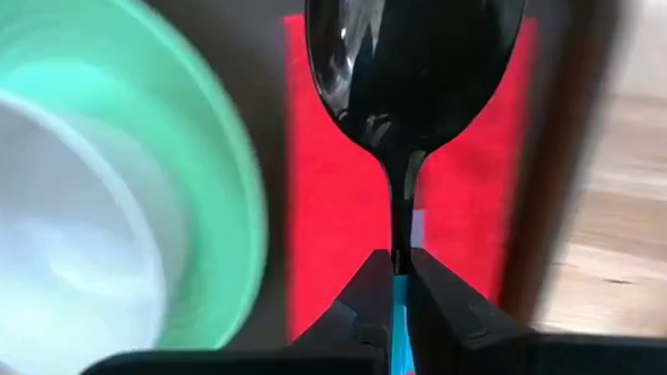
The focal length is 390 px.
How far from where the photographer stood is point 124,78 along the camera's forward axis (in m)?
0.239

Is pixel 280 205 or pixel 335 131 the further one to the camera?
pixel 280 205

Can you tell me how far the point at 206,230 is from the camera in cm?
25.0

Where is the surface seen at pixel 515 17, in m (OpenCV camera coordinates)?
(0.038, -0.036, 0.080)

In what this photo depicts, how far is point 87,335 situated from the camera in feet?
0.833

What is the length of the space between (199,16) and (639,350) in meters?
0.242

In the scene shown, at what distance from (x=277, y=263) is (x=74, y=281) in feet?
0.481

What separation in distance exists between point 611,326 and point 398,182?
8.13 inches

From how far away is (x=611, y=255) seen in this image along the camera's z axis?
203 millimetres

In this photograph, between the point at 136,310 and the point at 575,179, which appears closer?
the point at 575,179

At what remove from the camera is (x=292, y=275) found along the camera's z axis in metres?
0.251

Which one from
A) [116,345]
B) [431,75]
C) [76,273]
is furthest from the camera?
[76,273]

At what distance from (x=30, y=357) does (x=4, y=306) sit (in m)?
0.039

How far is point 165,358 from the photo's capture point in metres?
0.035

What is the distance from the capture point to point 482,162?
199 mm

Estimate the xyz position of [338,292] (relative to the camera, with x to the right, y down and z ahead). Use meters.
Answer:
(0.003, 0.064, 0.238)

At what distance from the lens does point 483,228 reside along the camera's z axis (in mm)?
208
